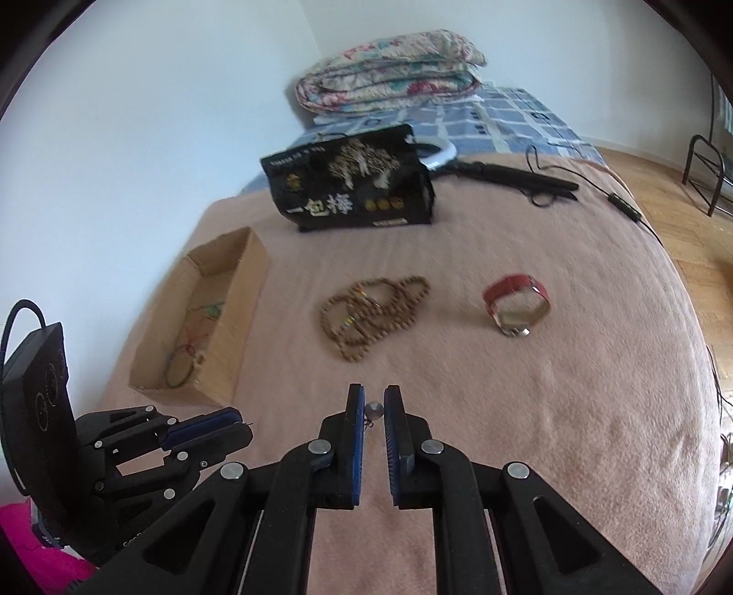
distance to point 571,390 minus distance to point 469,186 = -212mm.
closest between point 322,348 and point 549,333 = Point 549,333.
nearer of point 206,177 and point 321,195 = Point 321,195.
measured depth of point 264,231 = 491mm.
